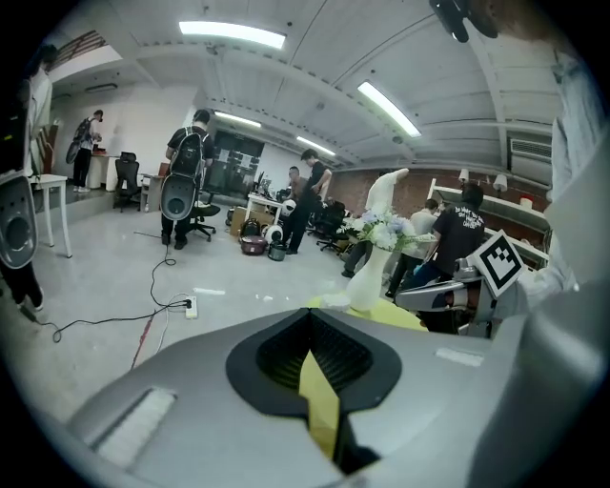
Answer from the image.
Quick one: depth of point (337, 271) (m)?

Close to 2.338 meters.

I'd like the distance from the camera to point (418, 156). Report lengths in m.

Close to 2.553 meters.

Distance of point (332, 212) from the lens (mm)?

The depth is 3286 millimeters.

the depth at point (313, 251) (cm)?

It's roughly 289.1 centimeters from the lens.

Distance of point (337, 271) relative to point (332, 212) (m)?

roughly 1.513 meters

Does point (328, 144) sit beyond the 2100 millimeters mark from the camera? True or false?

true

